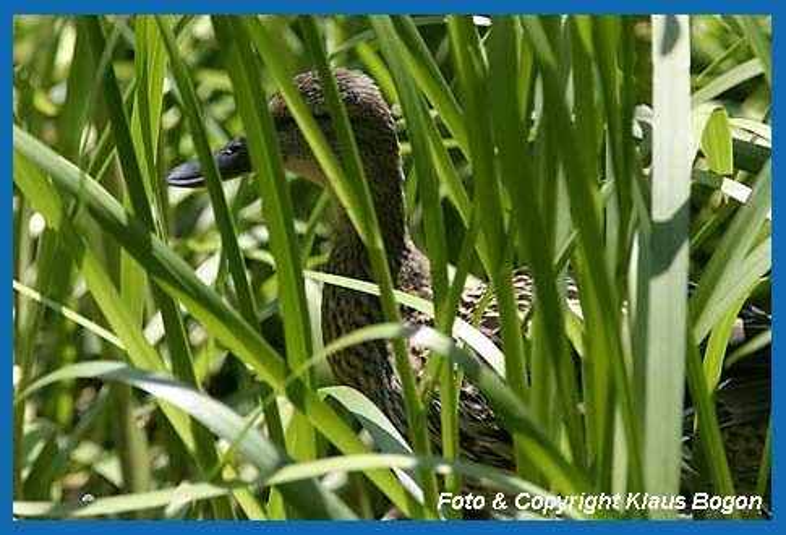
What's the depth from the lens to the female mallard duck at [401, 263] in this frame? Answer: About 4.6 ft from the camera.
